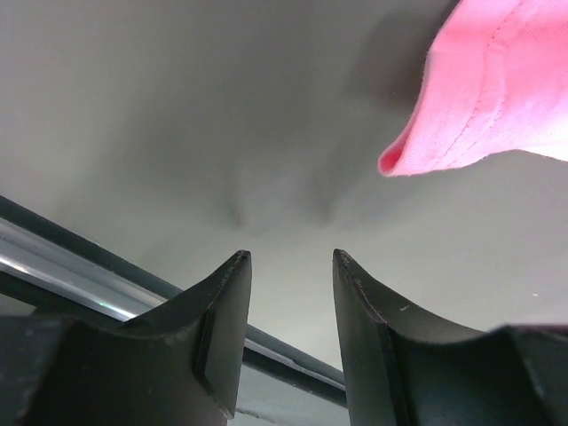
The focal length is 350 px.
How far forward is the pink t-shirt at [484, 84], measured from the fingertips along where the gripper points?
0.006 meters
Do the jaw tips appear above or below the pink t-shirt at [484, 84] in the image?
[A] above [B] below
[B] below
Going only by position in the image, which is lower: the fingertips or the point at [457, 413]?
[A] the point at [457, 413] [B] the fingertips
[A] the point at [457, 413]
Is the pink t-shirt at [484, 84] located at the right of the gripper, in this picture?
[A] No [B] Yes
[B] Yes
